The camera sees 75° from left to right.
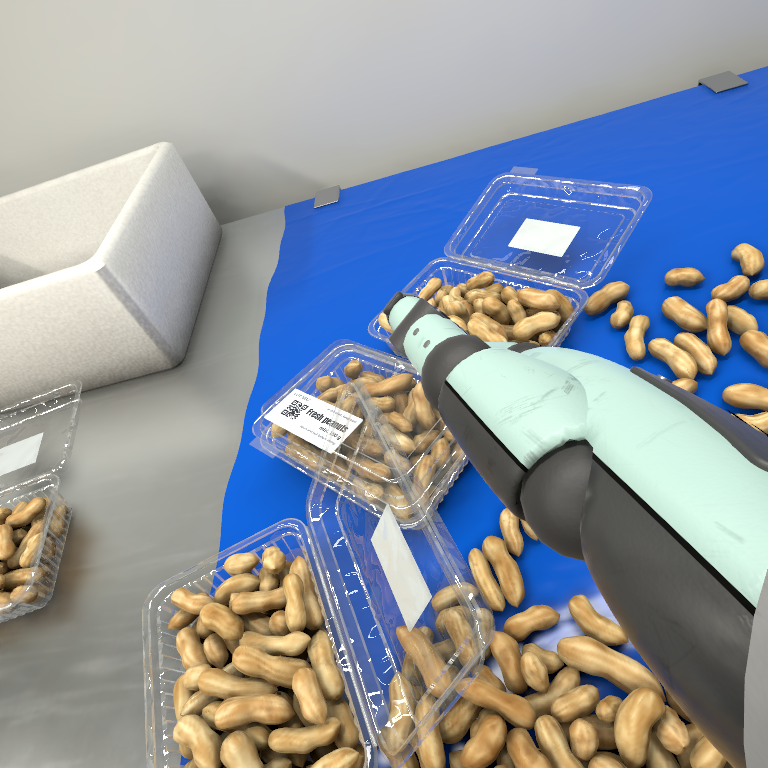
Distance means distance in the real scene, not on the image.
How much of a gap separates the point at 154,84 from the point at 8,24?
184 millimetres

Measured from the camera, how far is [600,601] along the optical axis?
31.3 cm

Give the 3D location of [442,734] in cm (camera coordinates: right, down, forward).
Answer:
(3.3, 19.5, 28.0)

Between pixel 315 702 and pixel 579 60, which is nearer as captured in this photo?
pixel 315 702

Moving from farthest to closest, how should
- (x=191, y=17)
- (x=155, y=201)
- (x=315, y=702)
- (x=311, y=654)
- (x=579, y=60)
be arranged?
(x=579, y=60) → (x=191, y=17) → (x=155, y=201) → (x=311, y=654) → (x=315, y=702)

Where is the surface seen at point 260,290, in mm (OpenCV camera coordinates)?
(-163, -123, 662)

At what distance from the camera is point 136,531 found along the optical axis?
17.82 inches

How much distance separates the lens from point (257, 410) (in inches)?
20.15

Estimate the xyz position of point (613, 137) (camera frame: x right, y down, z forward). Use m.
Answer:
(0.306, -0.328, 0.669)

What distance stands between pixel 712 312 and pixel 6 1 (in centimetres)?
90.9

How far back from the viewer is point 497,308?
1.445 ft

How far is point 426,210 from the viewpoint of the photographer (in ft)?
2.221

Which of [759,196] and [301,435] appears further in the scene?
[759,196]

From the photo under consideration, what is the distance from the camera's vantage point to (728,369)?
0.395 meters

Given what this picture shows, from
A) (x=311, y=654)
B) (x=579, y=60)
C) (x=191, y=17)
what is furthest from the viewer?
(x=579, y=60)

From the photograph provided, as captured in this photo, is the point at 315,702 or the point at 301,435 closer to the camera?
the point at 315,702

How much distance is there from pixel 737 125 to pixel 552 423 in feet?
2.415

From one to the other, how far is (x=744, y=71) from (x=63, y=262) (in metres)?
1.087

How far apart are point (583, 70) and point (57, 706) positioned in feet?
3.097

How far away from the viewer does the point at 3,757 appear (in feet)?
1.156

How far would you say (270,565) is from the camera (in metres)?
0.345

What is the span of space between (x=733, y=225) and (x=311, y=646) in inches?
21.23

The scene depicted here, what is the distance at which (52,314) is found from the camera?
1.732 feet
